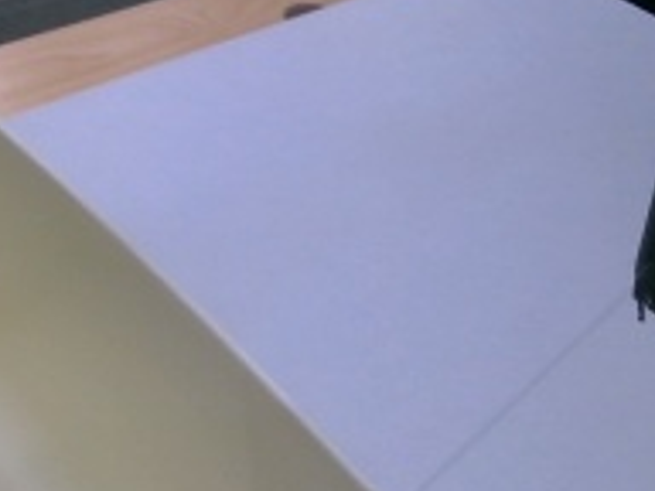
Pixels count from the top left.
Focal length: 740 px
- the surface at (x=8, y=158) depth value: 18.9 centimetres
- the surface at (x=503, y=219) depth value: 43.2 centimetres
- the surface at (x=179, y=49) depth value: 52.9 centimetres
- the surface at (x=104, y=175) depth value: 39.0 centimetres
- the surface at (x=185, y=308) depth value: 16.0 centimetres
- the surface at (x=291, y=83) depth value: 48.7 centimetres
